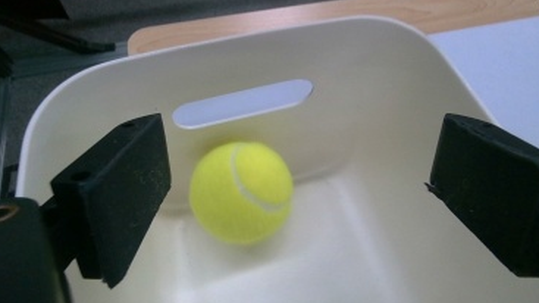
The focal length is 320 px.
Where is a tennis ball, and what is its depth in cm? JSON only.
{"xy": [240, 184], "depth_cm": 20.0}
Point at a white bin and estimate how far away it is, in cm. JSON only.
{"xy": [375, 265], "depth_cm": 23.9}
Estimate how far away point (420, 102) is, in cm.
16.6
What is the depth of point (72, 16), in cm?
126.9
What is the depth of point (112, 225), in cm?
6.8
